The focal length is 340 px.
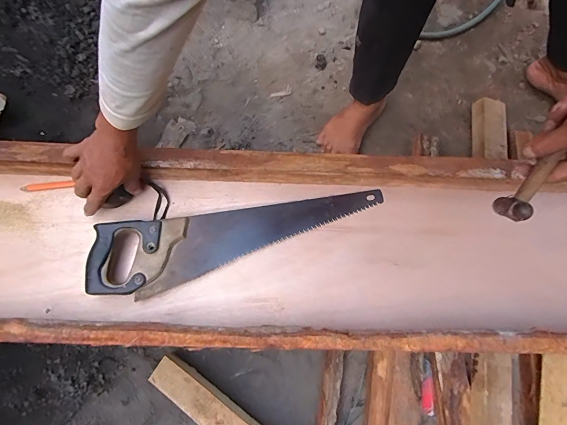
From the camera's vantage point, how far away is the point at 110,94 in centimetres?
39.3

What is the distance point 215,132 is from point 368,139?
1.222 feet

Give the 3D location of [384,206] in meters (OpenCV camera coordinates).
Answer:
(0.181, -0.011, 0.613)

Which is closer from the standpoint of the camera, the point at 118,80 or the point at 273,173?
the point at 118,80

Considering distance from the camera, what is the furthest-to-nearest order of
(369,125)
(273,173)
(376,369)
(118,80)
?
(369,125) → (376,369) → (273,173) → (118,80)

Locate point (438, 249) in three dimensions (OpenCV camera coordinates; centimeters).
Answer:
(27.3, 6.5, 60.2)

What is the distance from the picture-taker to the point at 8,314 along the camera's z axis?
53.0 cm

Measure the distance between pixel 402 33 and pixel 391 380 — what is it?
2.027 ft

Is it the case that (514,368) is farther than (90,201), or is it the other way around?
(514,368)

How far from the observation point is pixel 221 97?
2.865ft

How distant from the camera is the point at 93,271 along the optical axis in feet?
1.725

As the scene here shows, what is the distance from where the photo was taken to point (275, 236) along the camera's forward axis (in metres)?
0.580

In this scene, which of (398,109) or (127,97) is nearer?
(127,97)

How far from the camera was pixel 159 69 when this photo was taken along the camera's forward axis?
14.38 inches

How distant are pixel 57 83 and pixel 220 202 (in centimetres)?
51.5

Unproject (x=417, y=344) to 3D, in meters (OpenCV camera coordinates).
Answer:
(0.191, 0.188, 0.489)

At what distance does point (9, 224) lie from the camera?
1.892 feet

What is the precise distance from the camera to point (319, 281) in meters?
0.571

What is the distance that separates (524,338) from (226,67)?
85.2 cm

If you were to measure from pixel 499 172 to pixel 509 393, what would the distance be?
0.420 m

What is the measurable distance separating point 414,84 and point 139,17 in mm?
768

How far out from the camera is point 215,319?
0.549 meters

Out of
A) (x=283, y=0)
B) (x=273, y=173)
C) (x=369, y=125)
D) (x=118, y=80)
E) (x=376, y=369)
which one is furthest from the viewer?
(x=283, y=0)
